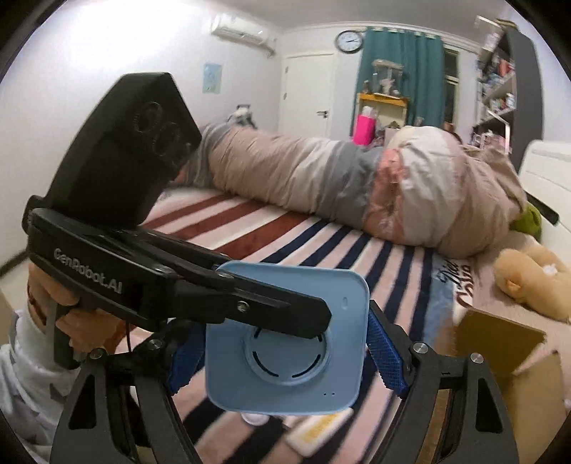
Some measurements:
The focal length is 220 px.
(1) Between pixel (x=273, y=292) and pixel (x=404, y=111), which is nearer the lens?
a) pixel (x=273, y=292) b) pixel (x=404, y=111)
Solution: a
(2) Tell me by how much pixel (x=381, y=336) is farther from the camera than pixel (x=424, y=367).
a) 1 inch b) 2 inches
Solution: a
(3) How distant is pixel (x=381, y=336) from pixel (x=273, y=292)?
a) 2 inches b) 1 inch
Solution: a
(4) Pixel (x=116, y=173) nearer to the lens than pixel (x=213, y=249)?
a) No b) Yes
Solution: b
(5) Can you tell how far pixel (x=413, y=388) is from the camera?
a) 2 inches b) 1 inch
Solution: a
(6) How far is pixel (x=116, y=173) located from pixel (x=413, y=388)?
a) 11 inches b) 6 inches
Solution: b
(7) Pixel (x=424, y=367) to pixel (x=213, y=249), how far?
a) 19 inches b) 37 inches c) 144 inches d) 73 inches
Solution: a
